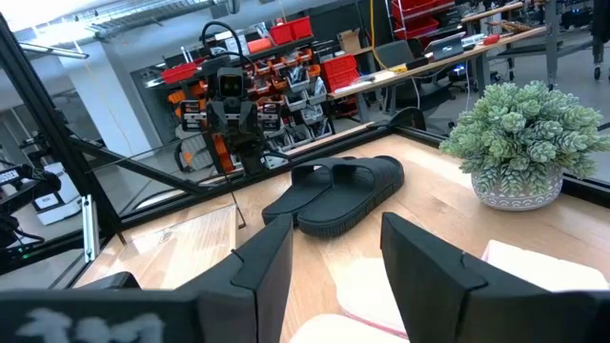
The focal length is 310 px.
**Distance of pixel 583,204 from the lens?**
~34.6 cm

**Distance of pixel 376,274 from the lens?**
~31.4 cm

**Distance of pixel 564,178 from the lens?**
~36.8 cm

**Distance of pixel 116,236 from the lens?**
~70.6 cm

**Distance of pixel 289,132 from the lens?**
~248.9 cm

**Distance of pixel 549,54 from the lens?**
~350.3 cm

